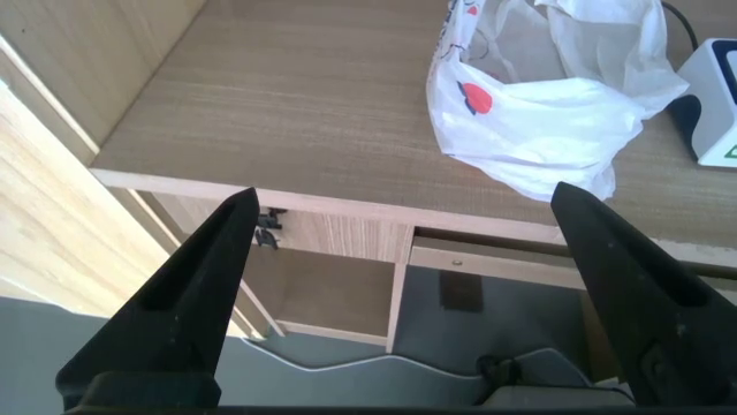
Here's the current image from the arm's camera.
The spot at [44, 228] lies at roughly 49 centimetres from the camera.
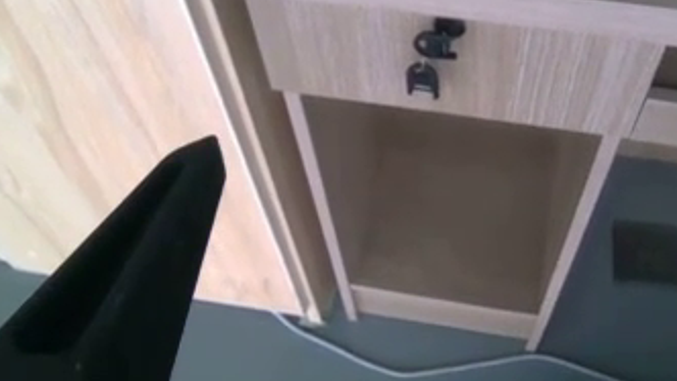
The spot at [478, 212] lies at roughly 90 centimetres from the camera.
